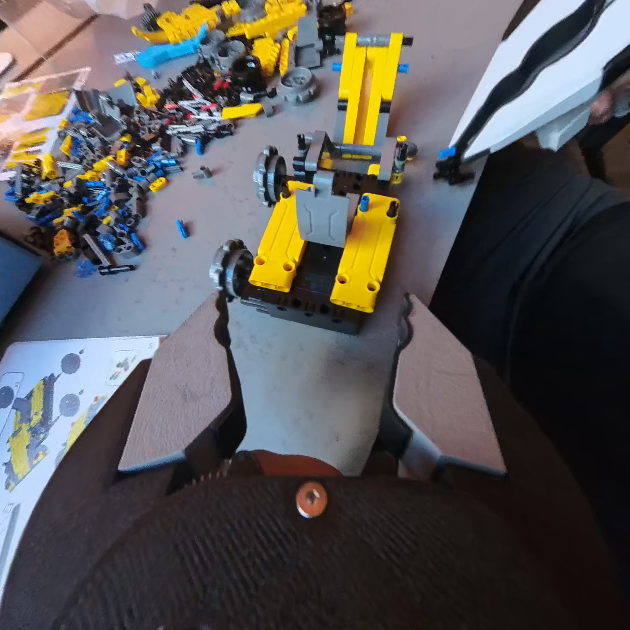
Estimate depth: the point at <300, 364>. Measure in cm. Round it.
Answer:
Approximately 16 cm
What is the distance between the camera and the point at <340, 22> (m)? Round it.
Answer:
Approximately 0.27 m
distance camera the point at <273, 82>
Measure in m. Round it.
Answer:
Approximately 0.27 m
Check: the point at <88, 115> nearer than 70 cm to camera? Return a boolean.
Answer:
True
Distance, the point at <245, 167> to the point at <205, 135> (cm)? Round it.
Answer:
Approximately 6 cm
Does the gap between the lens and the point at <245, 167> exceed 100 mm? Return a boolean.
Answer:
True
